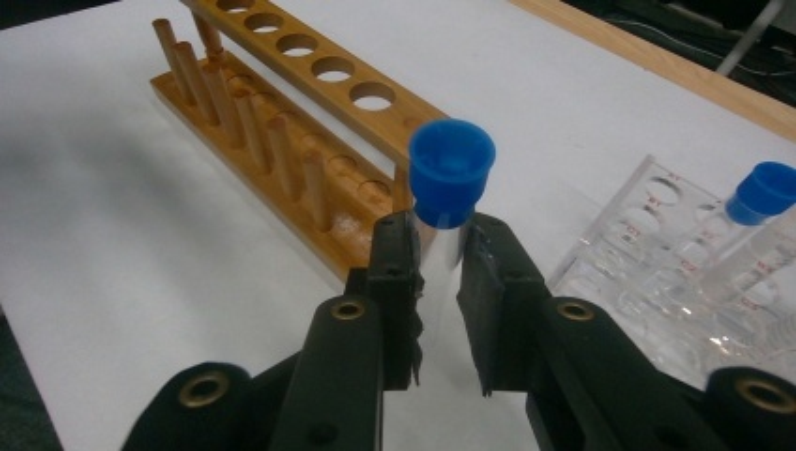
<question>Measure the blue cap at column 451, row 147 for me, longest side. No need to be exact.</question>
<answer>2 cm</answer>
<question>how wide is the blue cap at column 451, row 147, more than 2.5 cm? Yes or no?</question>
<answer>no</answer>
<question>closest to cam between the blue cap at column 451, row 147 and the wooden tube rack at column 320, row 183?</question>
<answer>the blue cap</answer>
